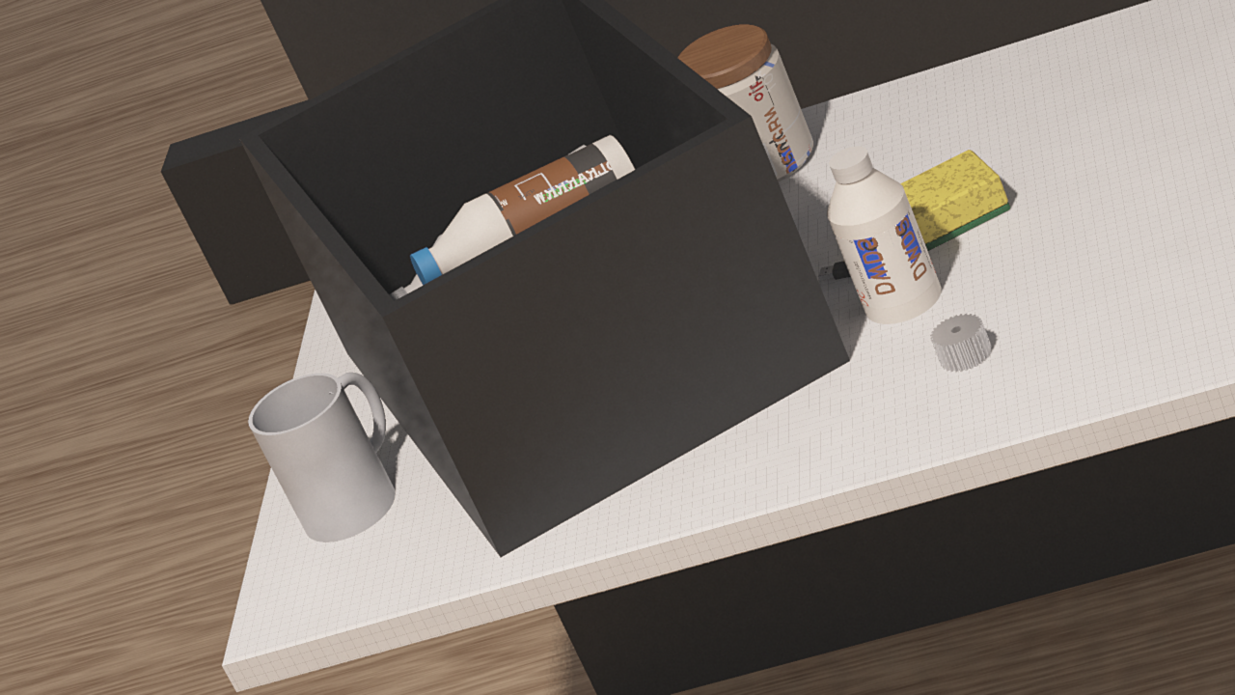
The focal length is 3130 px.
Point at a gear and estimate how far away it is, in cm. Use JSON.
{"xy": [961, 343], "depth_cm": 225.3}
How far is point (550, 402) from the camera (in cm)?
225.4
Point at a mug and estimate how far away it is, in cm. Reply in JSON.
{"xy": [325, 454], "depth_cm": 235.3}
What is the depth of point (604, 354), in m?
2.256
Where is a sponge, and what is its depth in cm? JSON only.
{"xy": [955, 198], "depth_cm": 240.9}
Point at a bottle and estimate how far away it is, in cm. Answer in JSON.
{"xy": [880, 240], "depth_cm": 231.5}
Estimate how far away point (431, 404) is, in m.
2.221
